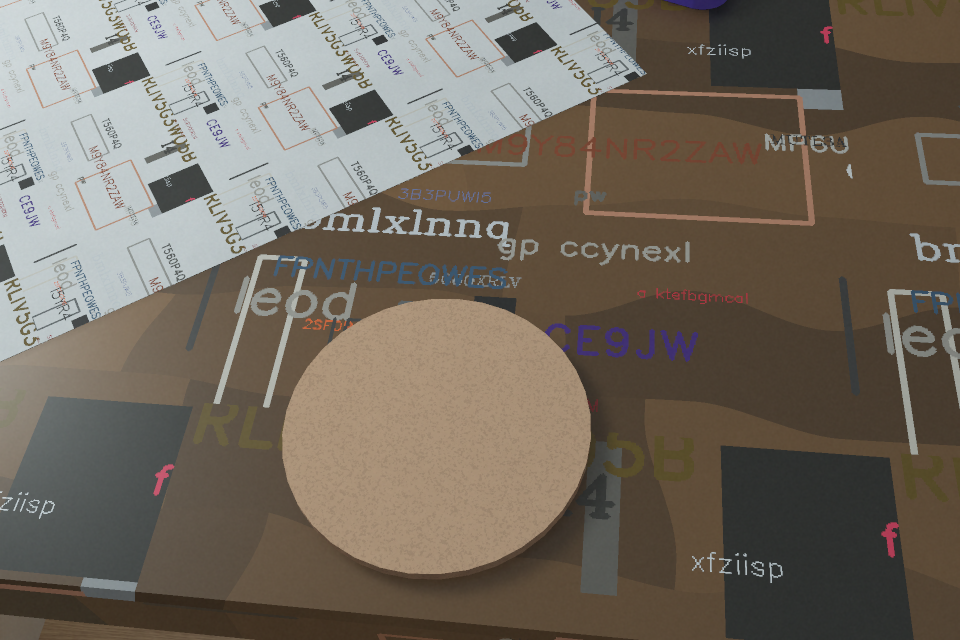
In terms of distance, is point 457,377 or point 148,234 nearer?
point 457,377

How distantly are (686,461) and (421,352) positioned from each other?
0.274ft

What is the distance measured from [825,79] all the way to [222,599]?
0.27 m

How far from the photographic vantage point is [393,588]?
10.17 inches

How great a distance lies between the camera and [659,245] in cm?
31.8

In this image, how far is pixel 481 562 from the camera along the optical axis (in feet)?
0.84

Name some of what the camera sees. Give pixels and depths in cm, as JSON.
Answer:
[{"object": "coaster", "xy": [437, 438], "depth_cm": 27.8}]

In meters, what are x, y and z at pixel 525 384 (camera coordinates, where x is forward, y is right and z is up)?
(0.287, 0.013, -0.019)

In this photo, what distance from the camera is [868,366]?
0.29 meters

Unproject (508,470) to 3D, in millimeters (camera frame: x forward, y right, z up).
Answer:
(271, 8, -42)

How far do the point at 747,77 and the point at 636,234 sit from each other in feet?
0.28

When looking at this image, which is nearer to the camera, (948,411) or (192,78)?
(948,411)

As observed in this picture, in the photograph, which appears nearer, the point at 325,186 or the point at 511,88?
the point at 325,186

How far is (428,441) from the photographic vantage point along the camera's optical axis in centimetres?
27.8

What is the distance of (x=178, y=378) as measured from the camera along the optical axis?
0.982ft

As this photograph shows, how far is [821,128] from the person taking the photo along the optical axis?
0.34m

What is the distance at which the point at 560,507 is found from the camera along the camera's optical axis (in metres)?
0.26

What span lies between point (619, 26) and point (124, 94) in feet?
0.63
